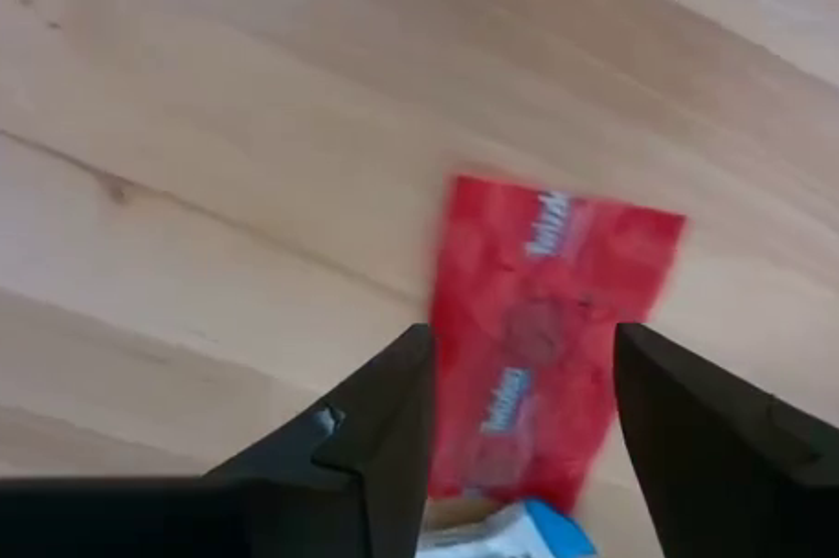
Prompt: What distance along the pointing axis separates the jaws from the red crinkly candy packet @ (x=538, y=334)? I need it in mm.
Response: 49

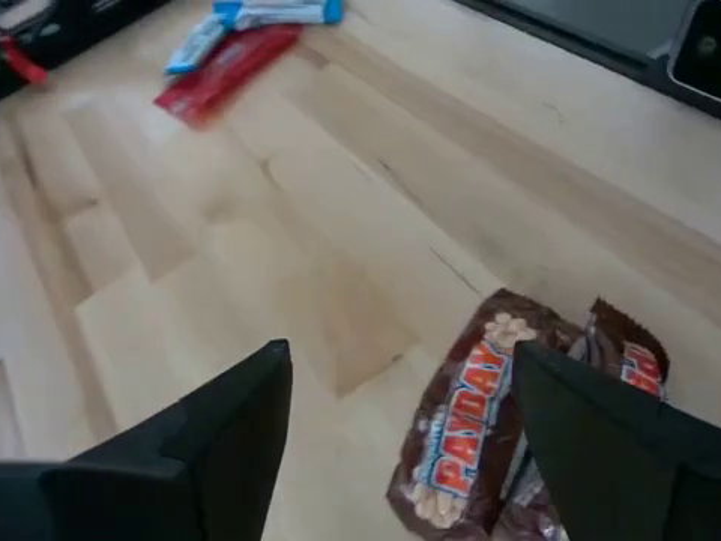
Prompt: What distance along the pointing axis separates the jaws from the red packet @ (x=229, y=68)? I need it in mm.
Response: 281

